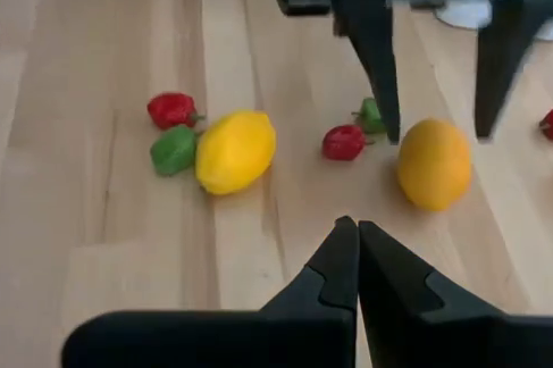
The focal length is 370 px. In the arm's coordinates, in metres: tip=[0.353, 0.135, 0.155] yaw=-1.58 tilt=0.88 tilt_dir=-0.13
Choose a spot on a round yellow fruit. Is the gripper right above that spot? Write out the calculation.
Round yellow fruit: at (236, 144)
Spot straight below the gripper: (305, 315)
Offset right in the picture ≈ -0.054 m
Offset up in the picture ≈ 0.102 m
Picture right, in the arm's axes = (cos(yaw), sin(yaw)) = (cos(-1.58), sin(-1.58)) = (-0.009, -1.000)
Picture up, in the arm's axes = (-sin(yaw), cos(yaw)) = (1.000, -0.009)
Move = offset right × picture right + offset up × picture up = -0.054 × (-0.009, -1.000) + 0.102 × (1.000, -0.009) = (0.102, 0.053) m
Goal = tip + move = (0.353, 0.135) + (0.102, 0.053) = (0.455, 0.188) m
Distance to move = √(0.102² + 0.053²) = 0.115 m
Lined up (within 0.02 m)? 0.115 ≥ 0.02, so no
